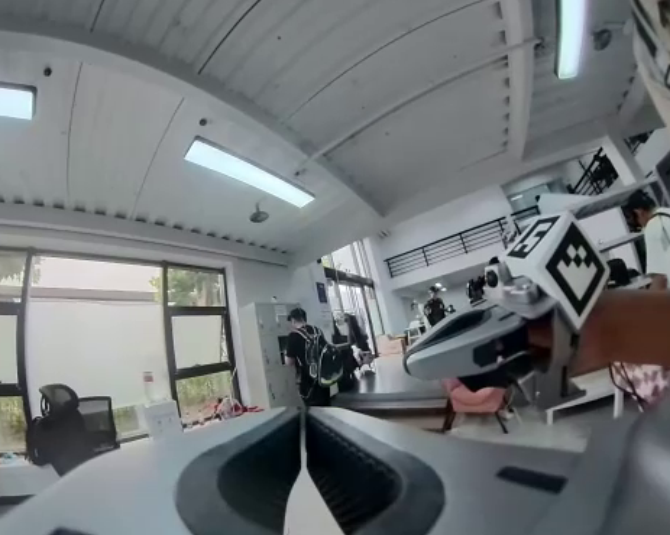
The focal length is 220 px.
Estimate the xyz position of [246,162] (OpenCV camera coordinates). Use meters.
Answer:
(-0.621, -0.792, 1.468)

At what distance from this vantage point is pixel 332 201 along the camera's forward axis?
2.889 metres

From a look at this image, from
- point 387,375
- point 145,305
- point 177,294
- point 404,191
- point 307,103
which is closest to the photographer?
point 307,103

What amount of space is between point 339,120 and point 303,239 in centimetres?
223.8

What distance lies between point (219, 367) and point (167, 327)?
37.54 inches

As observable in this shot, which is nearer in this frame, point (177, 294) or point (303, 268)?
point (177, 294)

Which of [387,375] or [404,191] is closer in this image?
[404,191]

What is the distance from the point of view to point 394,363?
4.938 metres

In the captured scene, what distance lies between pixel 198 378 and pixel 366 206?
320.9cm

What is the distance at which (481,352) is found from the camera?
157 mm

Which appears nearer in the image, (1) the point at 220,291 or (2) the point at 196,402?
(2) the point at 196,402

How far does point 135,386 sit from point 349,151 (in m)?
3.569

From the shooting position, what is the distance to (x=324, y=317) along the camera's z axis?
4.585 m

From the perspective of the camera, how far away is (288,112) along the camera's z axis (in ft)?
5.110

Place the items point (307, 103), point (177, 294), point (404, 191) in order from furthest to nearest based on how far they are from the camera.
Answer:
1. point (404, 191)
2. point (177, 294)
3. point (307, 103)

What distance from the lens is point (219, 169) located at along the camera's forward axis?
4.713 ft

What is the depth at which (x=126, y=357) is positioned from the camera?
1711 millimetres

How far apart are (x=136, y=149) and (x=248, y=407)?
3.235 metres

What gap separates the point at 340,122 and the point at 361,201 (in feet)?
3.405

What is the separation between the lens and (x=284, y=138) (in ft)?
5.187

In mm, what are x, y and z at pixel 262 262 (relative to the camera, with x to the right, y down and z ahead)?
(-1259, -106, 3685)

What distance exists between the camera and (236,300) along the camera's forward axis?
9.769 ft

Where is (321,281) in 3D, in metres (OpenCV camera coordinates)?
(-0.294, 0.313, 5.006)
